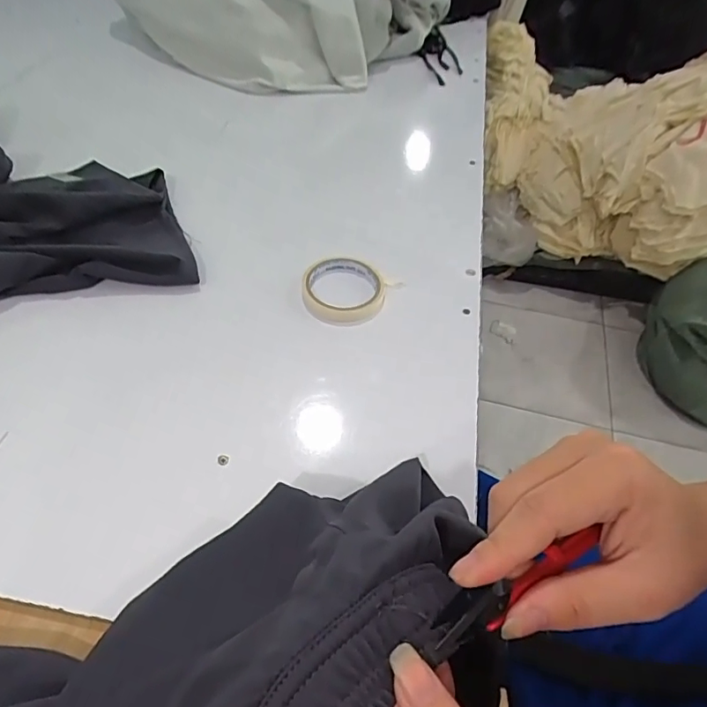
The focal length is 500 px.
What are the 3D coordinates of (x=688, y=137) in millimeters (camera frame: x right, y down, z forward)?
(871, -564, 1309)

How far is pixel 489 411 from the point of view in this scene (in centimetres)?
138.9

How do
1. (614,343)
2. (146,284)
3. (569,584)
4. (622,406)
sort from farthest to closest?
(614,343) → (622,406) → (146,284) → (569,584)

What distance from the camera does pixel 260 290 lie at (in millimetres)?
561

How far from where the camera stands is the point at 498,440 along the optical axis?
135.3cm

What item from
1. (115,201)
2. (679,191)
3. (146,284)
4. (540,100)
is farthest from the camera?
(540,100)

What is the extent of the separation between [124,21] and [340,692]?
1.223 metres

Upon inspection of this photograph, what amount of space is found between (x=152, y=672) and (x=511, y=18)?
1.968m

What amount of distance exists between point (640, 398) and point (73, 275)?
1459 mm

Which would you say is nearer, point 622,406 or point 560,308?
point 622,406

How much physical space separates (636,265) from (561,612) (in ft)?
5.274

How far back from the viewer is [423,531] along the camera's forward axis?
0.235 m

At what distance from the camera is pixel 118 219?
1.990 ft

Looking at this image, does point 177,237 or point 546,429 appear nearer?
point 177,237

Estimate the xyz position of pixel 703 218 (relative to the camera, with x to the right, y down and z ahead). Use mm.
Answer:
(908, -351, 1303)

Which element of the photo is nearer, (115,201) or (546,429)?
(115,201)

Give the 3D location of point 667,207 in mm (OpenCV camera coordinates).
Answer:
(837, -388, 1339)

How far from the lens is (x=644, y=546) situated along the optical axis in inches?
8.01

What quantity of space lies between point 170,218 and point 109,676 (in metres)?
0.500

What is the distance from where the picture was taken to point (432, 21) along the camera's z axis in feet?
3.241

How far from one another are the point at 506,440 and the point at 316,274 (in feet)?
3.142

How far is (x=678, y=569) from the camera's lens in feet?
0.650

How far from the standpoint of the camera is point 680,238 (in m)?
1.360
